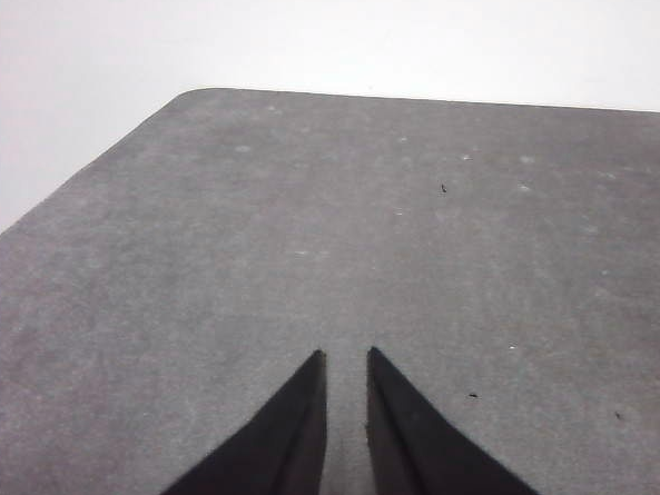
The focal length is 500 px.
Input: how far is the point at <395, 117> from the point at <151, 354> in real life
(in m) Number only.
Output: 0.46
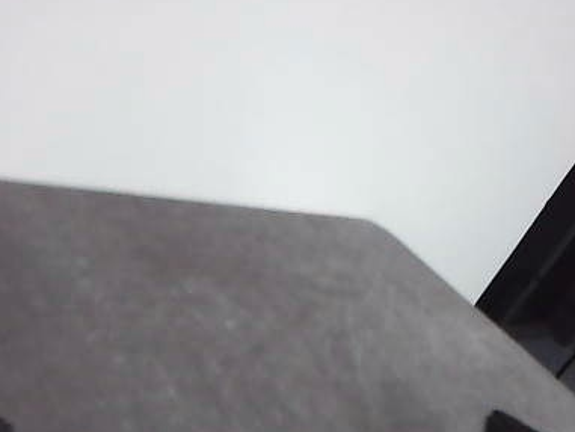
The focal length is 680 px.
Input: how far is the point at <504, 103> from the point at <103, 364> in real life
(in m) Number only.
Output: 0.97
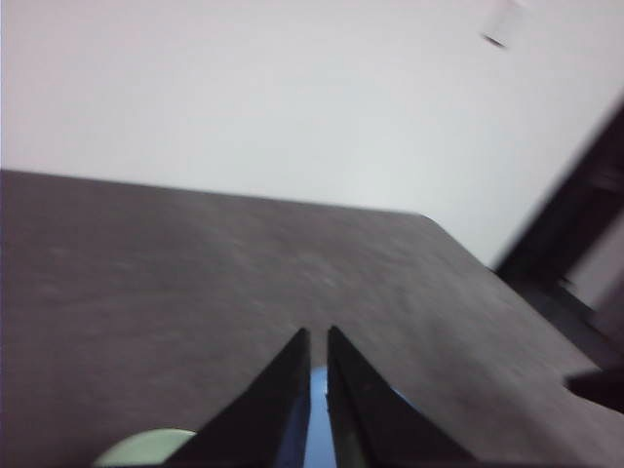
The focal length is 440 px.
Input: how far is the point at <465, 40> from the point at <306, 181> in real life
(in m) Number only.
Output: 0.46
